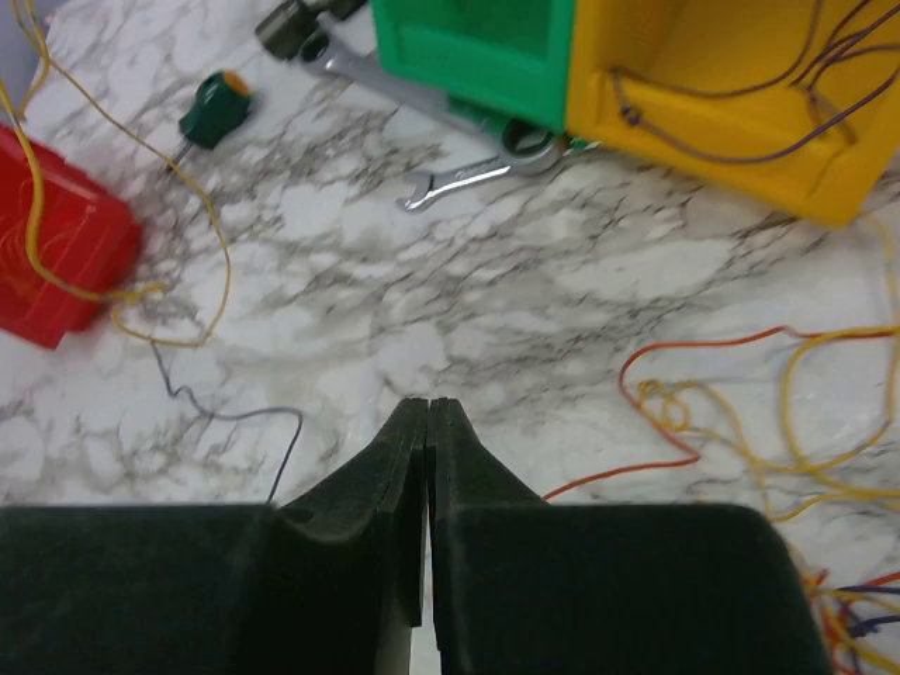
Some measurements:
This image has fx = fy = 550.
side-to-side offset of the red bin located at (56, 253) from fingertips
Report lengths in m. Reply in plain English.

The left/right displacement of the red bin located at (56, 253) relative to the tool tip is 0.291 metres left.

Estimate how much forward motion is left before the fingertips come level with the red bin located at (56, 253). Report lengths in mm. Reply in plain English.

The remaining forward travel before the fingers are even with the red bin located at (56, 253) is 236 millimetres.

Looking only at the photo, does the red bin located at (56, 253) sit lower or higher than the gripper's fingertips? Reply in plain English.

In the photo, the red bin located at (56, 253) appears higher than the gripper's fingertips.

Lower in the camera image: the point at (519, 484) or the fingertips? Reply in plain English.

The point at (519, 484) is lower in the camera image.

